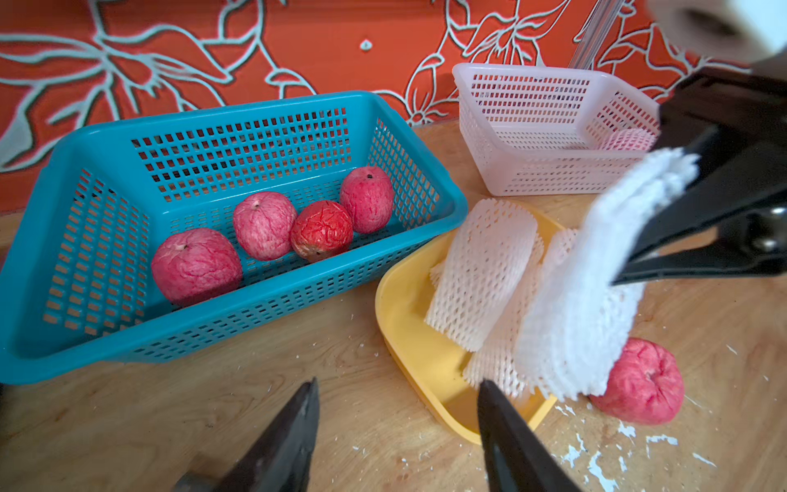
In the left-right direction, the bare apple located at x=647, y=383 is displaced from the claw by 21 cm right.
Relative to the camera, the yellow tray located at x=408, y=323 sits at a depth of 30 cm.
For the fingertips to be even with the bare apple located at x=647, y=383, the arm must advance 9 cm.
In the wrist camera image, the vertical offset of the teal basket located at x=238, y=114 from the gripper's pointing line is 6 cm up.
Aligning the TCP with the teal basket located at x=238, y=114 requires a shift to the left.
To be in line with the yellow tray located at x=408, y=323, the fingertips should slide 1 cm right.
